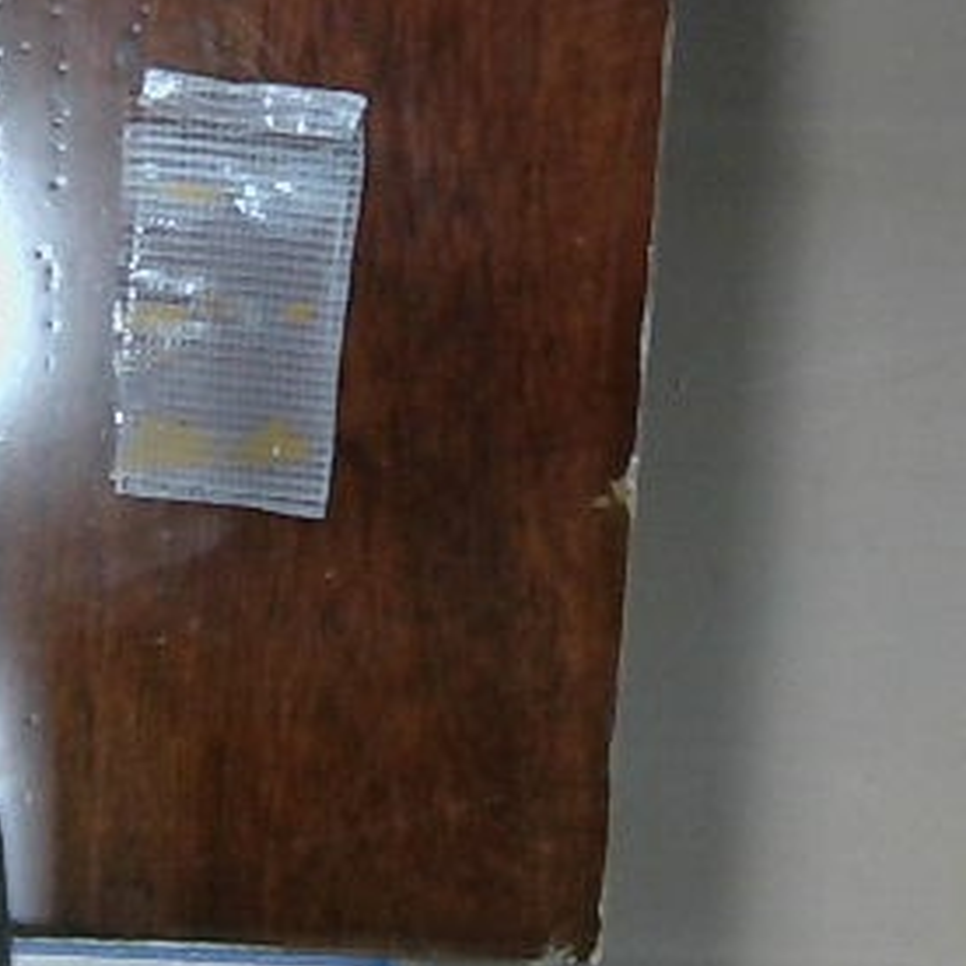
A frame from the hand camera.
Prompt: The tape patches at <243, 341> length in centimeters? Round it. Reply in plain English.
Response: Somewhere around 6 centimeters.

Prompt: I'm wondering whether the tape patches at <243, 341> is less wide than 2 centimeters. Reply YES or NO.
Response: NO

